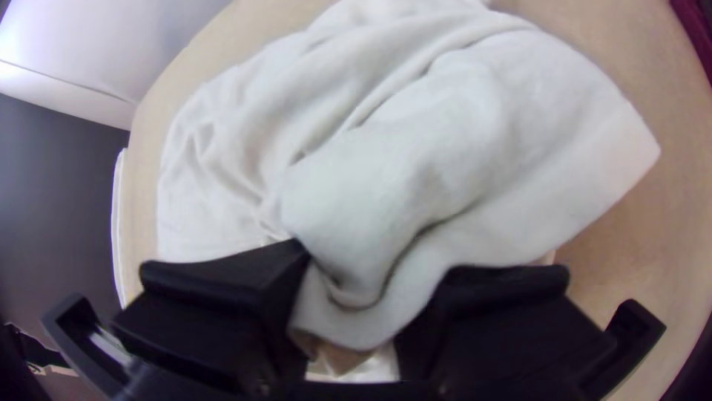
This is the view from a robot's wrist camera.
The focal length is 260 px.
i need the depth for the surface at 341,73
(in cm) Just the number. 10.4
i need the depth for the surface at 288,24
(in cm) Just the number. 15.7
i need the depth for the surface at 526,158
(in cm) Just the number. 7.5
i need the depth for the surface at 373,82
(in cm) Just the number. 10.2
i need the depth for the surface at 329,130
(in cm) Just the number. 10.4
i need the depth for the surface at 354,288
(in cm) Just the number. 7.2
